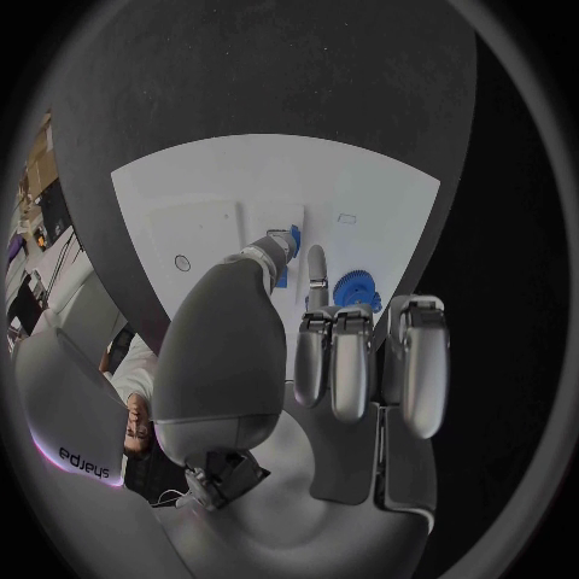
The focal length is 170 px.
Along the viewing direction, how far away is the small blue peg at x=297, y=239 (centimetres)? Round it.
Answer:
~16 cm.
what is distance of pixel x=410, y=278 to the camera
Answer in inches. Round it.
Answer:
~9 in.
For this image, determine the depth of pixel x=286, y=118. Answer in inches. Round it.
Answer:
~4 in.
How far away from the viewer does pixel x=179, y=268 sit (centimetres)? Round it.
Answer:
~18 cm.
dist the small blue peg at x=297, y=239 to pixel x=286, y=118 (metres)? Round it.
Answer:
~0.09 m.
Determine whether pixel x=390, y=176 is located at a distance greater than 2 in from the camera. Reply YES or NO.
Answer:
YES.
